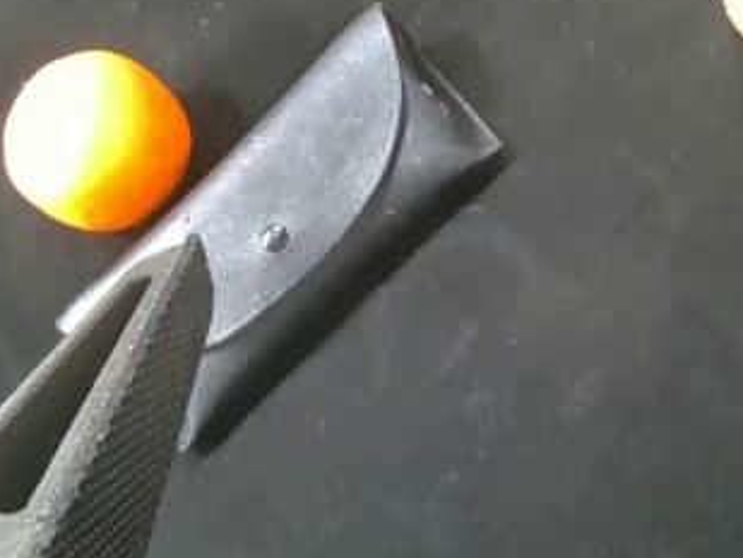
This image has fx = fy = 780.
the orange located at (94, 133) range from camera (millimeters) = 309
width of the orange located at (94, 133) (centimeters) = 7.3
